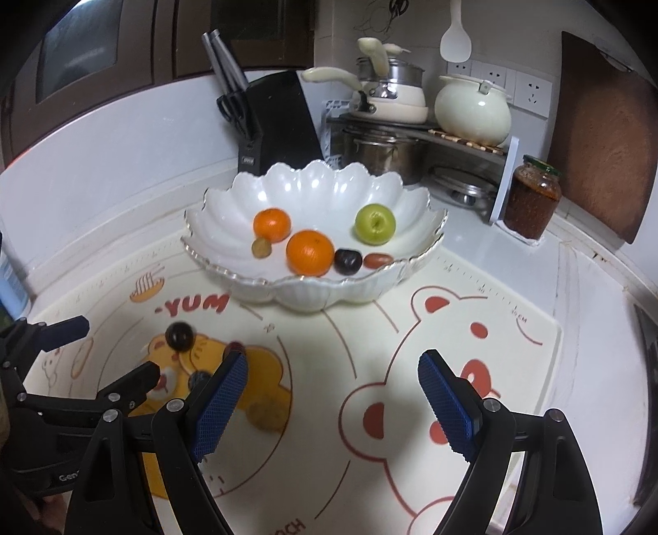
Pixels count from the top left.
Question: Which is longer, physically speaking: the green fruit seen at (375, 222) or the dark cherry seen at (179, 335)?
Answer: the green fruit

Question: Judging by the photo, is the white scalloped bowl seen at (323, 199) more to the left or more to the right than the dark cherry?
Answer: right

Question: Relative to the green fruit seen at (375, 222), which way is the dark cherry in the photo: right or left?
Answer: left

Question: Would you say the dark cherry is closer to the viewer than the green fruit seen at (375, 222), or farther from the viewer?
Answer: closer

Question: From the camera's point of view, does the white scalloped bowl seen at (323, 199) need to move closer or farther to get to the dark cherry?
Answer: closer

Question: Direction in the image for moving the dark cherry to the white scalloped bowl seen at (323, 199)? Answer up or down.
Answer: up

